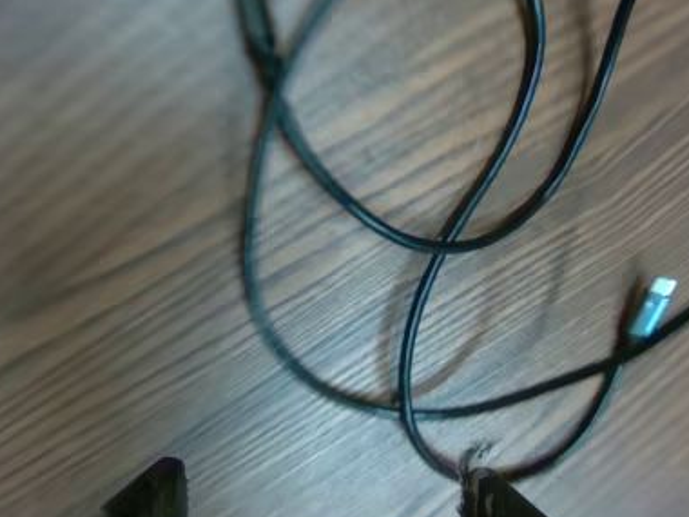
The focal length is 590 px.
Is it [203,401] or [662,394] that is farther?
[662,394]

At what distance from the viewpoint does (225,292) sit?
217mm

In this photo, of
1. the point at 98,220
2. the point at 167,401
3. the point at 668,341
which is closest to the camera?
the point at 98,220

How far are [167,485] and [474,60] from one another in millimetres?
188

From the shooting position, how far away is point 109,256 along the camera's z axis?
8.01 inches

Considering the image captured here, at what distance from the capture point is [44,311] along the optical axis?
7.96 inches

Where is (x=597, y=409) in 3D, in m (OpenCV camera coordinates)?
(0.119, 0.071, 0.276)

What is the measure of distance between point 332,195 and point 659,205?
0.477ft

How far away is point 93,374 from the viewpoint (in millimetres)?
212

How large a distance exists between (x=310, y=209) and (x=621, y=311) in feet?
0.49

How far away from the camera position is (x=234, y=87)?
20.1 cm

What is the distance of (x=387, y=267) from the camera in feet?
0.76

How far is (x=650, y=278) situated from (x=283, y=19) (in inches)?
7.55

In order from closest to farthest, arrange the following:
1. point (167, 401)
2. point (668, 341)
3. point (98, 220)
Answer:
1. point (98, 220)
2. point (167, 401)
3. point (668, 341)

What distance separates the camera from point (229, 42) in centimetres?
19.7

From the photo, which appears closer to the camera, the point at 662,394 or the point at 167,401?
the point at 167,401

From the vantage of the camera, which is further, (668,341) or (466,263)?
(668,341)

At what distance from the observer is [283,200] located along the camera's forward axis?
214 mm

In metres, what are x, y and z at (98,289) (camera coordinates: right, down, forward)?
(-0.087, 0.011, 0.205)

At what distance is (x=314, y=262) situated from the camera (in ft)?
0.73

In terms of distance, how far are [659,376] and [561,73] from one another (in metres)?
0.15

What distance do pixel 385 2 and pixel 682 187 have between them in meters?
0.15

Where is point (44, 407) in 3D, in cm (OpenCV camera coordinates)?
(-11.0, 5.4, 21.0)
